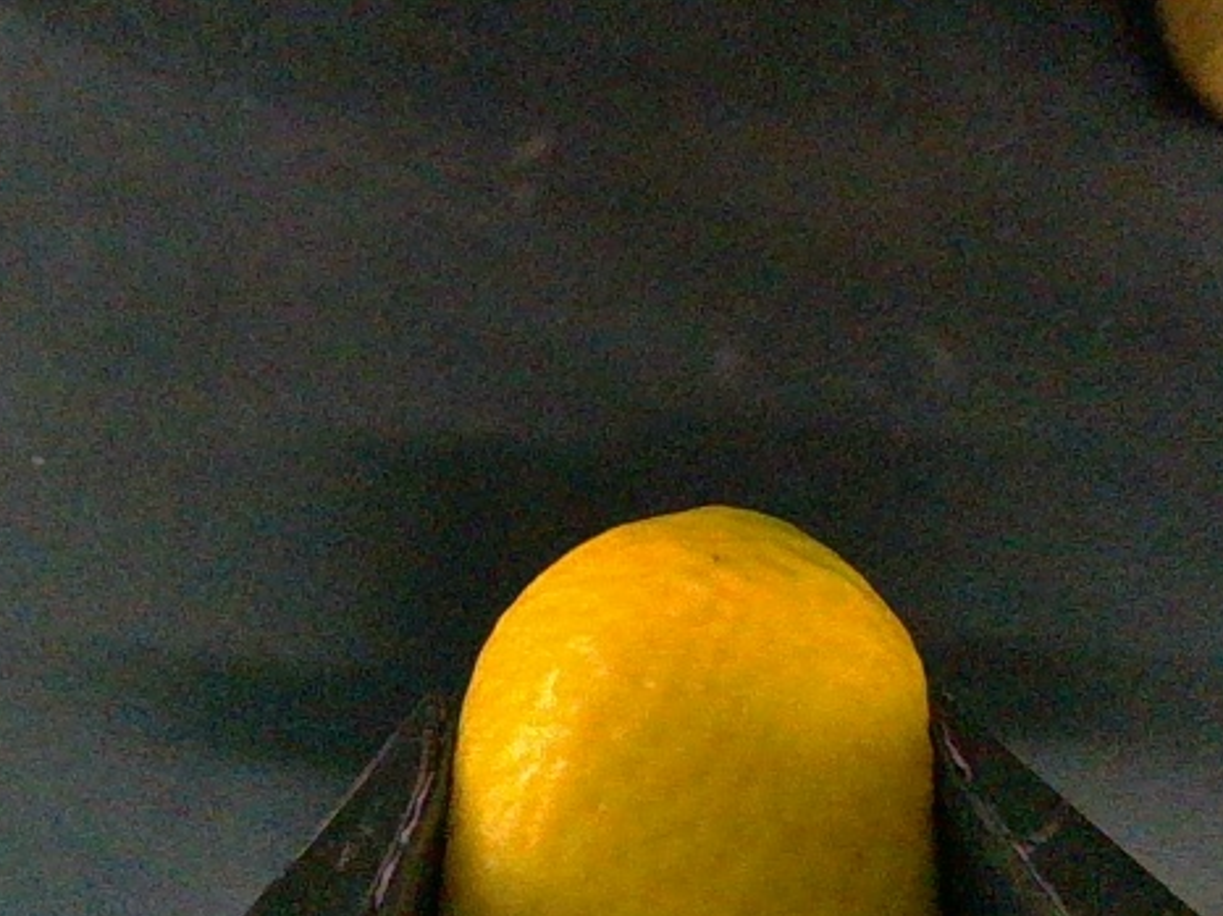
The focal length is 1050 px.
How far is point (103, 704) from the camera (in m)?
0.161
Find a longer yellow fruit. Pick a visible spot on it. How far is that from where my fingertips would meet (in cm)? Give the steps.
Where the fingertips would meet: at (670, 738), depth ~ 10.0 cm
Longer yellow fruit: at (688, 883), depth ~ 7.9 cm
Forward = object depth - fingertip depth = 7.9 - 10.0 = -2.1 cm
Right of the fingertips ~ 0.0 cm
Down from the fingertips ~ 0.6 cm
Straight-line distance = sqrt(forward**2 + right**2 + down**2) = sqrt((-2.1)**2 + 0.0**2 + 0.6**2) = 2.2 cm
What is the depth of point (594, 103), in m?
0.177
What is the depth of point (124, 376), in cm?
17.2
